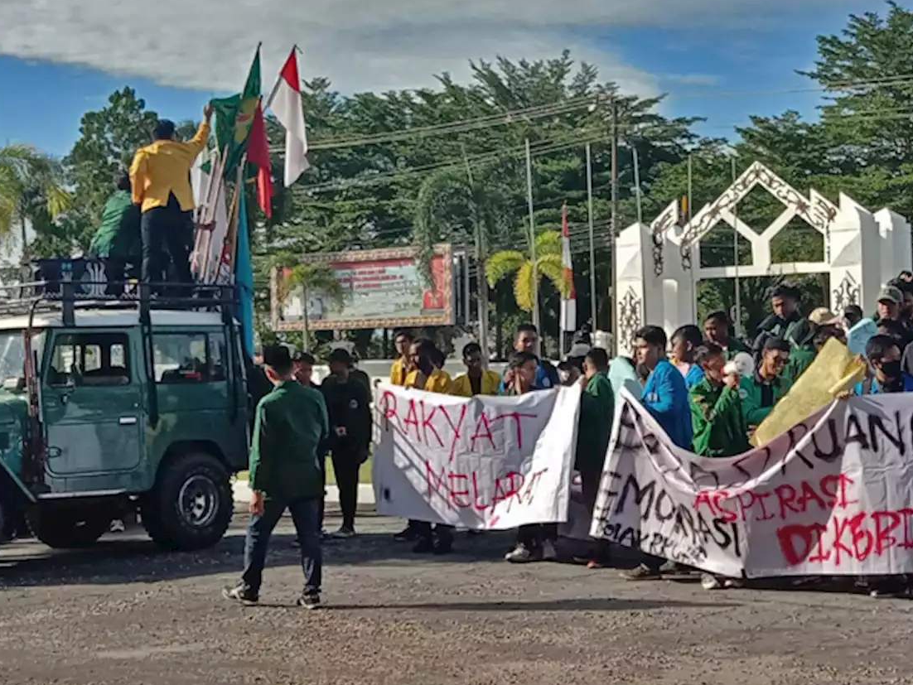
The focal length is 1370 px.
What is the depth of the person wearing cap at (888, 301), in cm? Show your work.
Edges: (889, 285), (889, 320)
Real size ≈ 29.9 cm
Apparent size = 320 − 285 = 35 px
Distance from the camera = focal length × real size / apparent size = 1370 × 29.9 / 35 = 1170.4 cm
